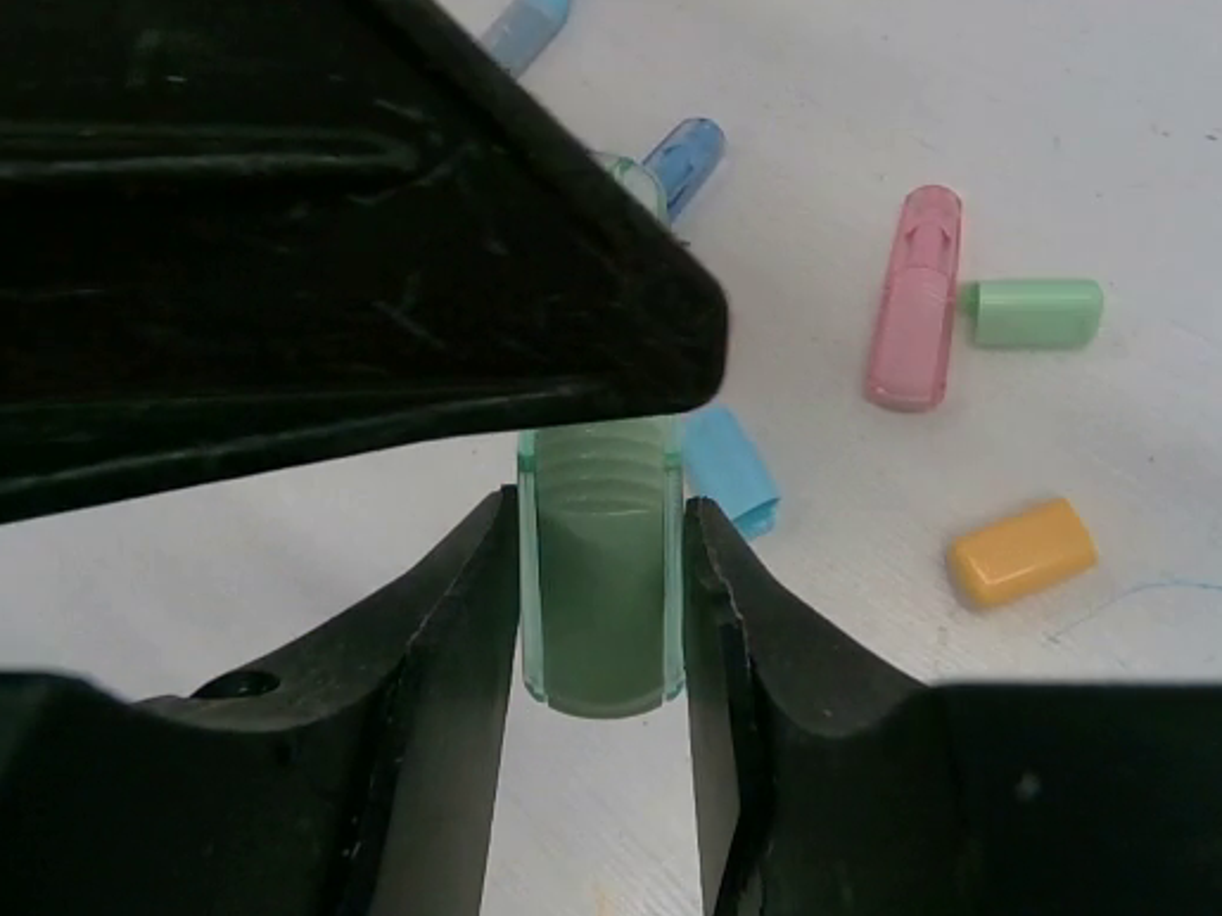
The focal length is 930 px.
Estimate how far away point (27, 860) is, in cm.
3.4
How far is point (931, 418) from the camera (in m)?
0.319
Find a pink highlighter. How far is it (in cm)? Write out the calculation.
Pixel: (914, 326)
Opposite edges: (883, 293), (954, 302)
Size in pixels = √((954 - 883)² + (302 - 293)²) = 72 px
Real size ≈ 2.4 cm
Distance from the camera = focal length · real size / size in pixels = 930 · 2.4 / 72 = 31.0 cm
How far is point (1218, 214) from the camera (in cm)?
32.2
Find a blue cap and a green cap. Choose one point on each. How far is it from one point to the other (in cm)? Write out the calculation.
Blue cap: at (724, 463), depth ≈ 31.1 cm
Green cap: at (1019, 314), depth ≈ 30.7 cm
Gap in the image plane ≈ 10.9 cm
Depth gap = 31.1 - 30.7 = 0.4 cm
Total distance = √(gap in the image plane² + depth gap²) = √(10.9² + 0.4²) = 10.9 cm
